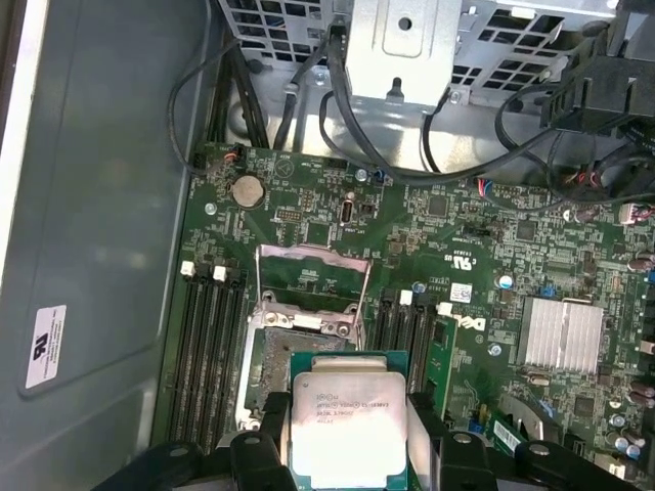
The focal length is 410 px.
the depth at the cpu cover located at x=313, y=250 (centimeters)? Answer: Roughly 26.4 centimetres.
Tell me how far into the scene the point at x=174, y=269 sits, measured from the camera. (Unit: centimeters) Answer: Roughly 26.3 centimetres.
What distance separates the point at x=232, y=298 from the camera (centimeters)? Answer: Roughly 26.2 centimetres.
Looking at this photo, is the point at x=22, y=317 farther from the camera than the point at x=207, y=48? Answer: No.
